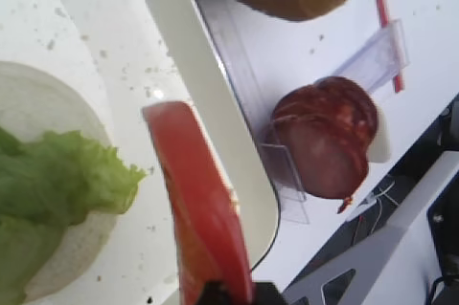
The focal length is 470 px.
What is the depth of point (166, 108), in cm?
11.4
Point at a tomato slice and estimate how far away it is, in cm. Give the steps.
Location: (212, 253)
Opposite edges: (179, 102), (214, 281)
Size in the image = sqrt((214 - 179)^2 + (281 - 102)^2) = 182 px
Real size: about 4.4 cm
Distance = focal length * real size / size in the image = 470 * 4.4 / 182 = 11.4 cm
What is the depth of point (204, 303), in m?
0.103
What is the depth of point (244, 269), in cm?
10.7
